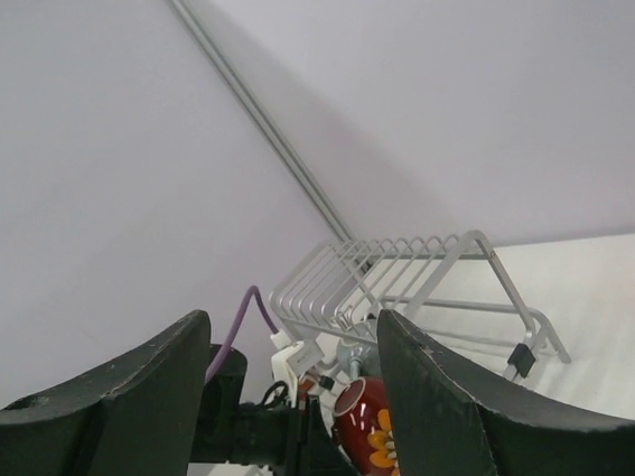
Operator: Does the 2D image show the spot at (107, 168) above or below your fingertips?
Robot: Above
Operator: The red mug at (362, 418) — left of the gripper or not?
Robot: No
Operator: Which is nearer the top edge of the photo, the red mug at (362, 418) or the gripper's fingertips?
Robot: The gripper's fingertips
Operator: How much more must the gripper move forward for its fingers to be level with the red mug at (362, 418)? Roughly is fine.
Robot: Approximately 9 cm
